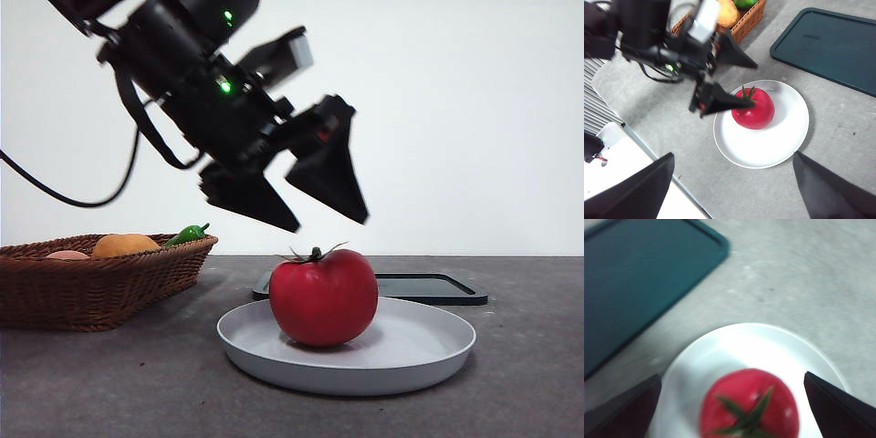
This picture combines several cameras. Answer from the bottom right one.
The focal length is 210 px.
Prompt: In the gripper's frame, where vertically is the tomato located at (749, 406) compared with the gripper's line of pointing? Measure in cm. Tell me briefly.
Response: Offset is 3.4 cm down.

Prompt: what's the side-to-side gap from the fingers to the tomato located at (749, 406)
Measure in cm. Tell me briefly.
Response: 1.1 cm right, more or less.

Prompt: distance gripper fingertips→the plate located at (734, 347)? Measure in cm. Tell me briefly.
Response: Close to 10.7 cm.

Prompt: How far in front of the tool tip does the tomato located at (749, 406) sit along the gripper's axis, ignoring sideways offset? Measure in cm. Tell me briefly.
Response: 1.6 cm along the approach axis.

